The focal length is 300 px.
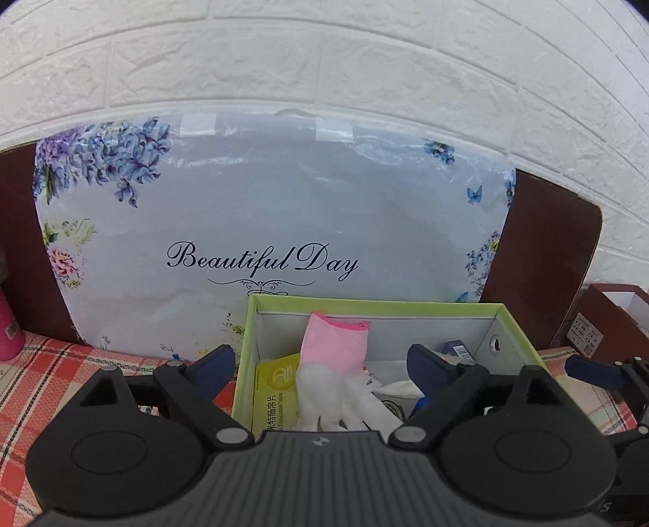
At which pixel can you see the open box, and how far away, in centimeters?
(373, 304), 28.4 centimeters

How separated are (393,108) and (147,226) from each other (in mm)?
236

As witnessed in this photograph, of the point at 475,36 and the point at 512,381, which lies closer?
the point at 512,381

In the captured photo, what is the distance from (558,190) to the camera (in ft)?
0.83

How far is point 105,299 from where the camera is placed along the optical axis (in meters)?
0.26

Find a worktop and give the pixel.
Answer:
[37,377]

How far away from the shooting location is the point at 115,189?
20.9cm

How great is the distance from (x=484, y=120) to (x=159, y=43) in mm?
305

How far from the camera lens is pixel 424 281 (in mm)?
287

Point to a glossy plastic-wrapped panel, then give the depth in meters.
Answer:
[264, 211], 0.237 meters

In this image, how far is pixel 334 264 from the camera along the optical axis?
0.878ft

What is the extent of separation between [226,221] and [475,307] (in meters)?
0.27

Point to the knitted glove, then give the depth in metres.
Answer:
(337,365), 0.268 metres

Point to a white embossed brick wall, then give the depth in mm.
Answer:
[325,61], 201 mm

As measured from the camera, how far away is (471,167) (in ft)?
0.77

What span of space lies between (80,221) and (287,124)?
0.21m

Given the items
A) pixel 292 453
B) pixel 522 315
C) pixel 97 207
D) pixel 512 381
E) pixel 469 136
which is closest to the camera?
pixel 292 453

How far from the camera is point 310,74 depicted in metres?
0.21

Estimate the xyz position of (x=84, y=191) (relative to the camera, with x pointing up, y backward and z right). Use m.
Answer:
(0.075, -0.204, -0.213)

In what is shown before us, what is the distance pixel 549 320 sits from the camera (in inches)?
13.72

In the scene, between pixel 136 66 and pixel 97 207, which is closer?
pixel 136 66

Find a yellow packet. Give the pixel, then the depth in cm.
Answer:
(276, 389), 25.7 cm

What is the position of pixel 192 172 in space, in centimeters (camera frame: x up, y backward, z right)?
(8.1, -21.4, -10.1)
